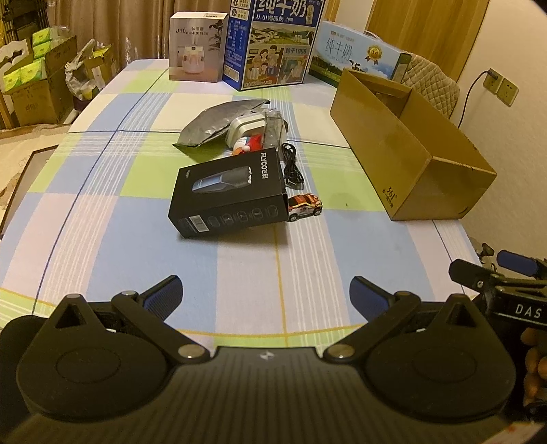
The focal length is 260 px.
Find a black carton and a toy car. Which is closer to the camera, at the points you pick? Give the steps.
Black carton: pixel (230, 193), depth: about 26.3 cm
Toy car: pixel (303, 205), depth: about 33.9 cm
Compare the depths: 26.3 < 33.9
Closer: black carton
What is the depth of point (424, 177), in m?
0.306
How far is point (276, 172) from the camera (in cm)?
26.6
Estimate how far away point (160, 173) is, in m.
0.365
